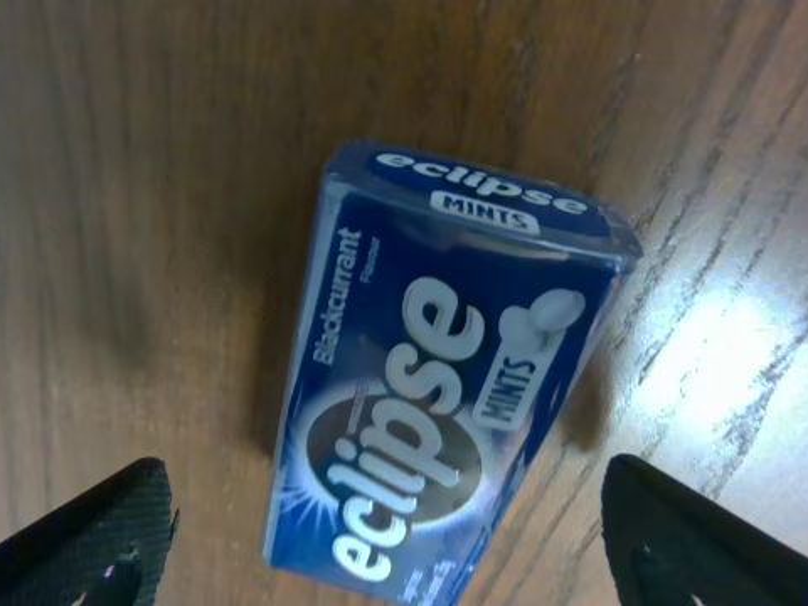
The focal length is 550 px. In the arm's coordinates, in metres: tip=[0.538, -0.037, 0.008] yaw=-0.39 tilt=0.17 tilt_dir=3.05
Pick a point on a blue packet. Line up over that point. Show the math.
Blue packet: pixel (472, 261)
Spot straight below the gripper: (377, 500)
Error right in the picture ≈ 0.012 m
Error up in the picture ≈ 0.049 m
Picture right, in the arm's axes = (cos(yaw), sin(yaw)) = (cos(-0.39), sin(-0.39)) = (0.925, -0.380)
Picture up, in the arm's axes = (-sin(yaw), cos(yaw)) = (0.380, 0.925)
Move = error right × picture right + error up × picture up = 0.012 × (0.925, -0.380) + 0.049 × (0.380, 0.925) = (0.030, 0.041) m
Goal = tip + move = (0.538, -0.037) + (0.030, 0.041) = (0.568, 0.004) m
Length of the move = √(0.030² + 0.041²) = 0.051 m
Lined up before moving (within 0.02 m)? 0.051 ≥ 0.02, so no
